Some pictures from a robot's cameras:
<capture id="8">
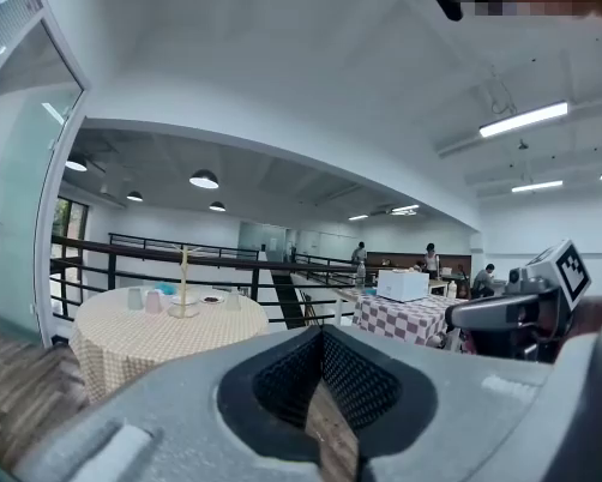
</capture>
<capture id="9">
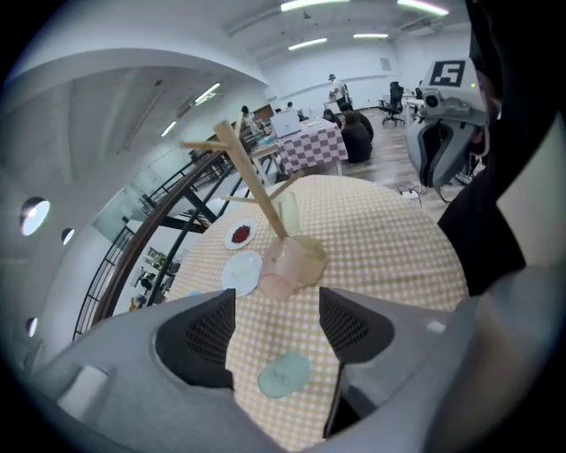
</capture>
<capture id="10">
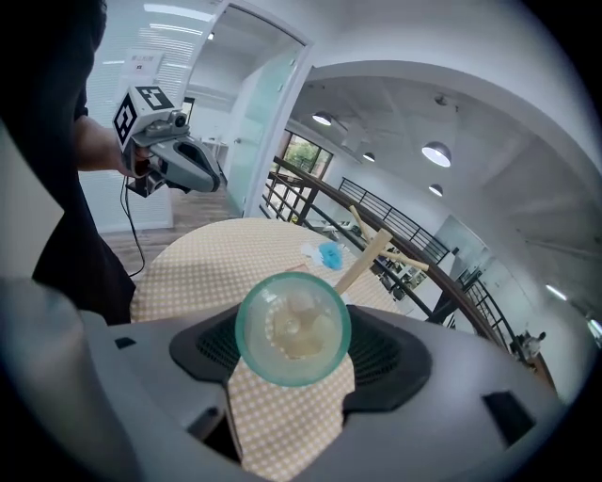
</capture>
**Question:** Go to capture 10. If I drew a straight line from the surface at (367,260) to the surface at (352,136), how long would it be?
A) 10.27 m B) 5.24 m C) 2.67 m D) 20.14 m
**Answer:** B) 5.24 m

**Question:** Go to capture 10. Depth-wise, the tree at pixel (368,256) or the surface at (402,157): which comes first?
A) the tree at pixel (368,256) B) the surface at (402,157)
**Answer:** A) the tree at pixel (368,256)

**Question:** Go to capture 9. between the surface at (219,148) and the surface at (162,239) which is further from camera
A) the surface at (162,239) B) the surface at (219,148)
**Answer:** A) the surface at (162,239)

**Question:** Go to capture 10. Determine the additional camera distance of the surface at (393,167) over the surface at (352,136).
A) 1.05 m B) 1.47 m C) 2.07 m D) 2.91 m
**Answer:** A) 1.05 m

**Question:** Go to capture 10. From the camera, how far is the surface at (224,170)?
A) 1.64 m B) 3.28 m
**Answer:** B) 3.28 m

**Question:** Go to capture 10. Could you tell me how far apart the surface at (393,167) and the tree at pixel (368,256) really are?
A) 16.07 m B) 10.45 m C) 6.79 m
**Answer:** C) 6.79 m

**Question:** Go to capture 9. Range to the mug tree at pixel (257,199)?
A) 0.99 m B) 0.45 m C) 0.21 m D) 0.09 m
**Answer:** C) 0.21 m

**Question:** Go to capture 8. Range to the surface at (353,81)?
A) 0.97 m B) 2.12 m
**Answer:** B) 2.12 m

